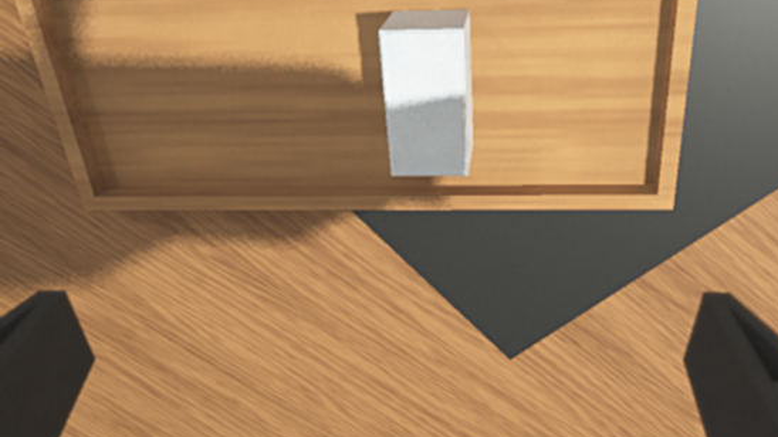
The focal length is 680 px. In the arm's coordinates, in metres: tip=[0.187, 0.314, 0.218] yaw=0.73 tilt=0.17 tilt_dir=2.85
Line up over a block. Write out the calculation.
Block: pixel (428, 91)
Where the gripper would land: (448, 102)
Offset right in the image ≈ -0.007 m
Offset up in the image ≈ 0.003 m
Image right, in the arm's axes = (cos(yaw), sin(yaw)) = (cos(0.73), sin(0.73)) = (0.745, 0.667)
Image up, in the arm's axes = (-sin(yaw), cos(yaw)) = (-0.667, 0.745)
Move = offset right · image right + offset up · image up = -0.007 · (0.745, 0.667) + 0.003 · (-0.667, 0.745) = (-0.007, -0.002) m
New position = tip + move = (0.187, 0.314) + (-0.007, -0.002) = (0.180, 0.312) m
Length of the move = √((-0.007)² + (-0.002)²) = 0.007 m
Lined up before moving (within 0.02 m)? 0.007 < 0.02, so yes
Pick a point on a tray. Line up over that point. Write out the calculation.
Tray: pixel (303, 77)
Where the gripper would land: (448, 102)
Offset right in the image ≈ -0.059 m
Offset up in the image ≈ -0.004 m
Image right, in the arm's axes = (cos(yaw), sin(yaw)) = (cos(0.73), sin(0.73)) = (0.745, 0.667)
Image up, in the arm's axes = (-sin(yaw), cos(yaw)) = (-0.667, 0.745)
Move = offset right · image right + offset up · image up = -0.059 · (0.745, 0.667) + (-0.004) · (-0.667, 0.745) = (-0.041, -0.042) m
New position = tip + move = (0.187, 0.314) + (-0.041, -0.042) = (0.146, 0.272) m
Length of the move = √((-0.041)² + (-0.042)²) = 0.059 m
Lined up before moving (within 0.02 m)? 0.059 ≥ 0.02, so no
